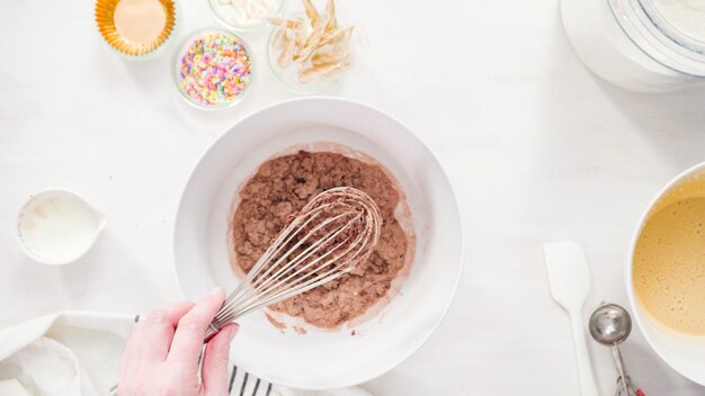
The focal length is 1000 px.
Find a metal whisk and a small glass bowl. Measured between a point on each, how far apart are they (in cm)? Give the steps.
Metal whisk: at (306, 252), depth: about 85.2 cm
Small glass bowl: at (180, 77), depth: about 91.2 cm
Difference in the image plane: about 19.6 cm
Depth difference = 91.2 - 85.2 = 6.0 cm
Distance = sqrt(difference in the image plane^2 + depth difference^2) = sqrt(19.6^2 + 6.0^2) = 20.5 cm
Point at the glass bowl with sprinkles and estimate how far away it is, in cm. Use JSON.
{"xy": [213, 69], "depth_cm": 91.5}
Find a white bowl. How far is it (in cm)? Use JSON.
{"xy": [398, 314], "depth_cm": 89.7}
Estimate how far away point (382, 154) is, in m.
0.90
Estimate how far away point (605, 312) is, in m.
0.90
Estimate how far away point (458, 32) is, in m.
0.91
